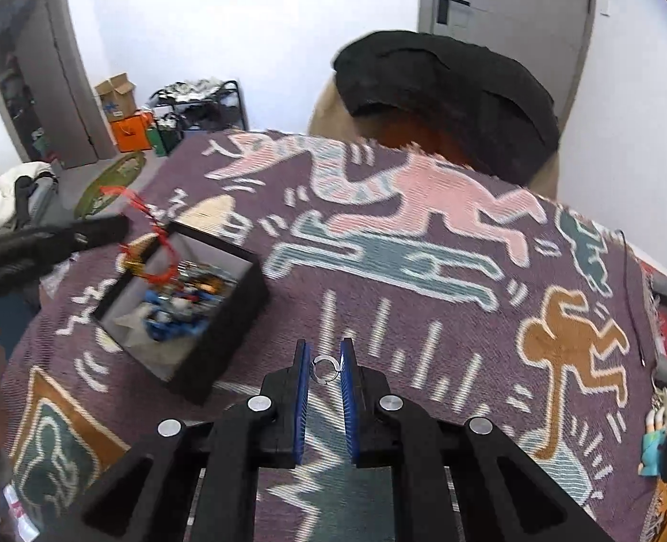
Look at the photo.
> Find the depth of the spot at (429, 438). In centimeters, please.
Its depth is about 6.3 centimeters.
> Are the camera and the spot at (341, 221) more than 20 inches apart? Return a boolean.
False
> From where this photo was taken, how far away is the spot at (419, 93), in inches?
It's about 17.2 inches away.
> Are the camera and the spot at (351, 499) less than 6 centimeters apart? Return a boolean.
False
